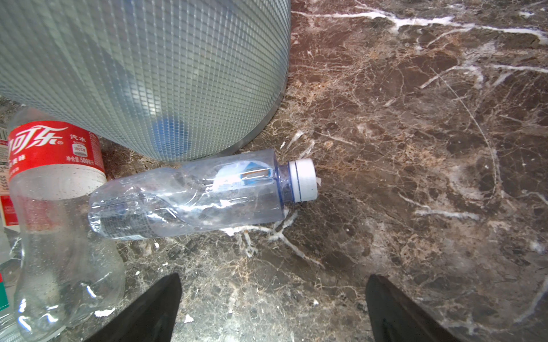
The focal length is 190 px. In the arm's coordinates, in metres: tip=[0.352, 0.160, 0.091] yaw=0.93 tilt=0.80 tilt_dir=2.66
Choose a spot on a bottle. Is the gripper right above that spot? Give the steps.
Bottle: at (233, 190)
Spot straight below the gripper: (284, 267)
Offset right in the picture ≈ -0.030 m
Offset up in the picture ≈ 0.052 m
Picture right, in the arm's axes = (cos(yaw), sin(yaw)) = (cos(0.93), sin(0.93)) = (0.598, 0.802)
Picture up, in the arm's axes = (-sin(yaw), cos(yaw)) = (-0.802, 0.598)
Move = offset right × picture right + offset up × picture up = -0.030 × (0.598, 0.802) + 0.052 × (-0.802, 0.598) = (-0.060, 0.007) m
New position = tip + move = (0.352, 0.160) + (-0.060, 0.007) = (0.292, 0.167) m
Length of the move = √((-0.060)² + 0.007²) = 0.060 m
Lined up (within 0.02 m)? 0.060 ≥ 0.02, so no
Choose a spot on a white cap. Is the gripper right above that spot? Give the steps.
White cap: at (301, 168)
Spot straight below the gripper: (284, 267)
Offset right in the picture ≈ 0.019 m
Offset up in the picture ≈ 0.069 m
Picture right, in the arm's axes = (cos(yaw), sin(yaw)) = (cos(0.93), sin(0.93)) = (0.598, 0.802)
Picture up, in the arm's axes = (-sin(yaw), cos(yaw)) = (-0.802, 0.598)
Move = offset right × picture right + offset up × picture up = 0.019 × (0.598, 0.802) + 0.069 × (-0.802, 0.598) = (-0.044, 0.057) m
New position = tip + move = (0.352, 0.160) + (-0.044, 0.057) = (0.308, 0.217) m
Length of the move = √((-0.044)² + 0.057²) = 0.072 m
Lined up (within 0.02 m)? 0.072 ≥ 0.02, so no
